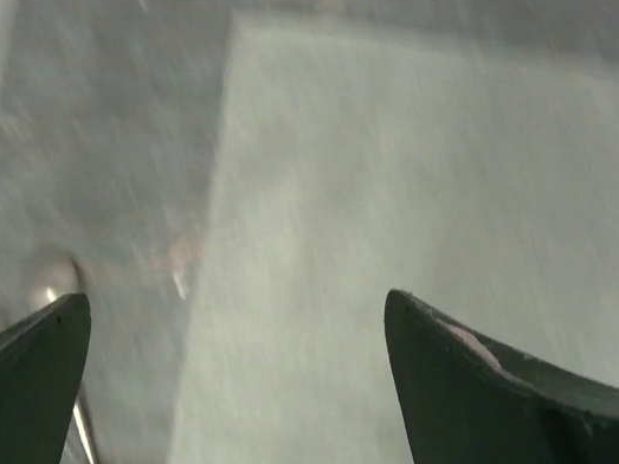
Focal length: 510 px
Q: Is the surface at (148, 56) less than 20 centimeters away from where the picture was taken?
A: nope
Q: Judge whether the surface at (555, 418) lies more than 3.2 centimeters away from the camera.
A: yep
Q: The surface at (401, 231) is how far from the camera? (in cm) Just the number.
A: 35.0
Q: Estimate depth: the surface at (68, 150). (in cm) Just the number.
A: 36.9
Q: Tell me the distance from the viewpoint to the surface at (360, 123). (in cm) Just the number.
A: 34.9
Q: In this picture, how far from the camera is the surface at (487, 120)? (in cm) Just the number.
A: 34.2
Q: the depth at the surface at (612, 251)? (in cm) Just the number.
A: 33.9
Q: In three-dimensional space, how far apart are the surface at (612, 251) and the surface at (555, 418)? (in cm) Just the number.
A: 30.7
